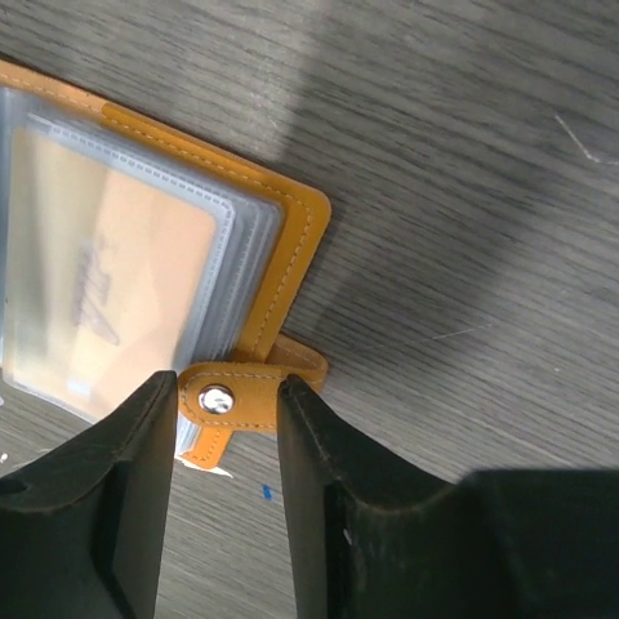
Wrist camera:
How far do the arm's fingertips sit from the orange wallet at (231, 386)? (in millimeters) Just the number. 4
